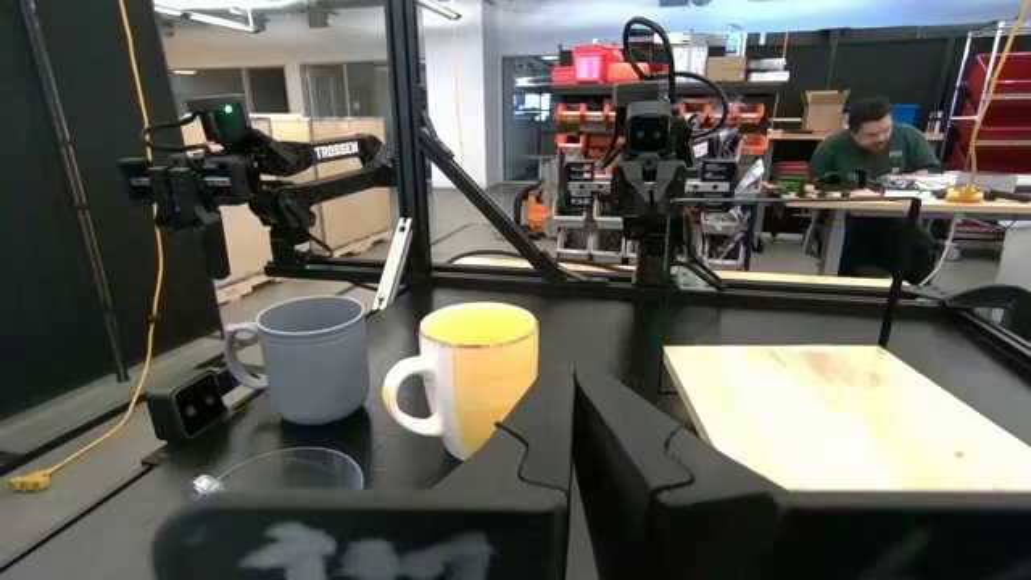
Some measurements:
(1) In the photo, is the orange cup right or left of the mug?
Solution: right
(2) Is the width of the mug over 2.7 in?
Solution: Yes.
